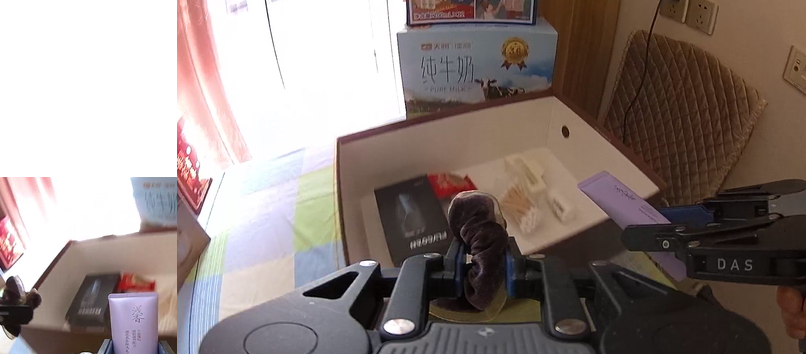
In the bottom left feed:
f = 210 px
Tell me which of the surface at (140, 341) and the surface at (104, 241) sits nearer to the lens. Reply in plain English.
Of the surface at (140, 341) and the surface at (104, 241), the camera is closer to the surface at (140, 341).

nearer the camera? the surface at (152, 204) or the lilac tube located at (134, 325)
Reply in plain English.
Between the surface at (152, 204) and the lilac tube located at (134, 325), the one that comes first in depth is the lilac tube located at (134, 325).

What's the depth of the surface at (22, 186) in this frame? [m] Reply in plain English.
The z-distance from the camera to the surface at (22, 186) is 1.605 metres.

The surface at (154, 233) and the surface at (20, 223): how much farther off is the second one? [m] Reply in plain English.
The distance from the camera to the surface at (20, 223) exceeds that to the surface at (154, 233) by 1.355 metres.

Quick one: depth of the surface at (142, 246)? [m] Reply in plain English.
The surface at (142, 246) appears at a camera distance of 0.430 metres.

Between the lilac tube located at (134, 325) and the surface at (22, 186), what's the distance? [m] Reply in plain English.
The 3D distance between the lilac tube located at (134, 325) and the surface at (22, 186) comes to 1.729 metres.

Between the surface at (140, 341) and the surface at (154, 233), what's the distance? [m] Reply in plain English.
The distance separating the surface at (140, 341) and the surface at (154, 233) is roughly 0.321 metres.

